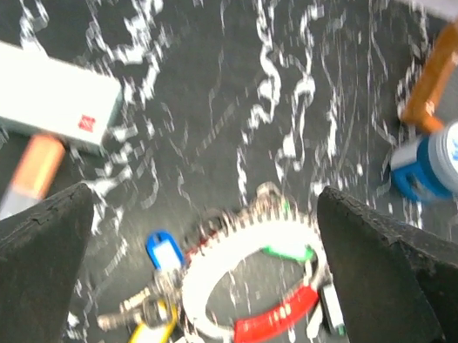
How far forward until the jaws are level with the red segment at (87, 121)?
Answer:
approximately 0.113 m
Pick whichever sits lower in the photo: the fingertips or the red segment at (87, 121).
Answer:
the fingertips
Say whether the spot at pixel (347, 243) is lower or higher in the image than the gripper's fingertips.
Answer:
lower
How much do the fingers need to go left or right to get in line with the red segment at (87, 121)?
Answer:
0.089 m left
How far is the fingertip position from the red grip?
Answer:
approximately 0.199 m
